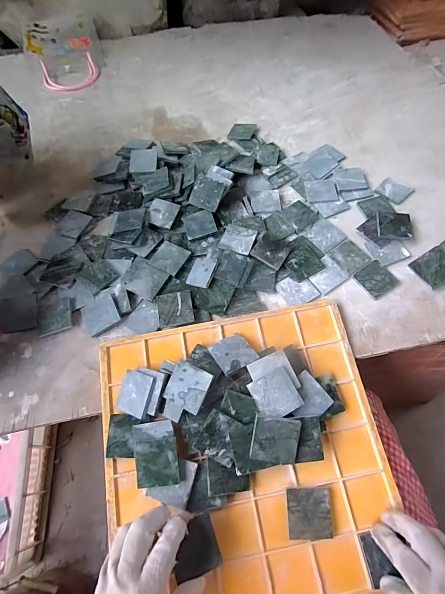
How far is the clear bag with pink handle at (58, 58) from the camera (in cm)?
74.5
